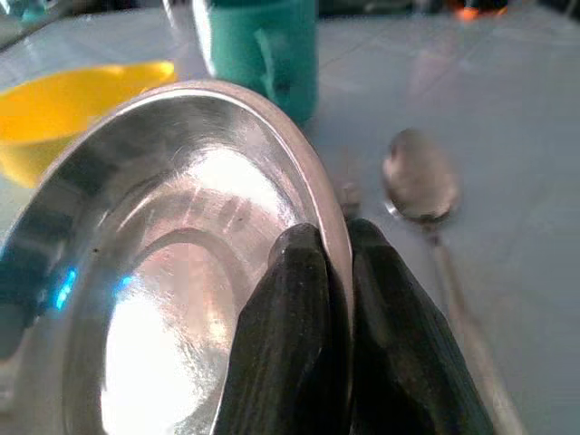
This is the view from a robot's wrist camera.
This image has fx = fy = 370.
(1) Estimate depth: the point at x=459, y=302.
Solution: around 15.9 cm
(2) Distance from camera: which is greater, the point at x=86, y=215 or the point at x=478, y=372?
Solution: the point at x=86, y=215
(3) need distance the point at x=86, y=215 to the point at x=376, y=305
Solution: around 14.6 cm
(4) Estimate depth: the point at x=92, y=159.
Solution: around 15.1 cm
